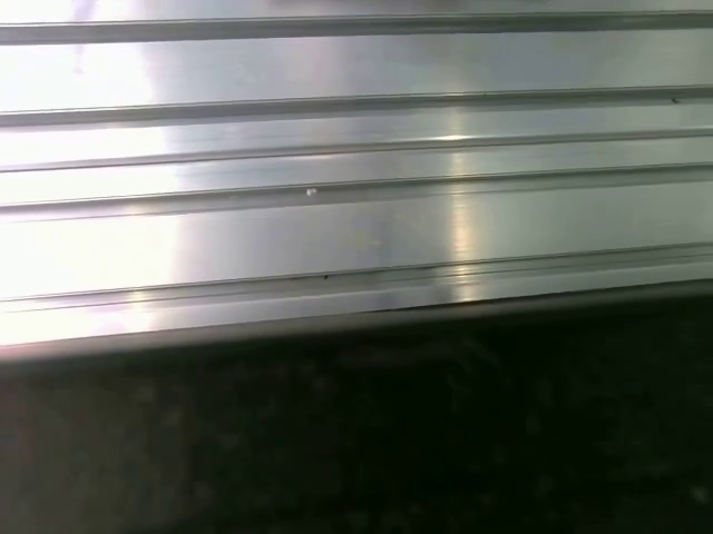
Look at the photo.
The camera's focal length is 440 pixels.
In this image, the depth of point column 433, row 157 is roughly 20.7 centimeters.
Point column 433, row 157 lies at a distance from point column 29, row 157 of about 17.7 centimeters.
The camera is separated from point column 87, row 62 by 18.9 centimeters.
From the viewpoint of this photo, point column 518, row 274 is 20.3 centimeters away.
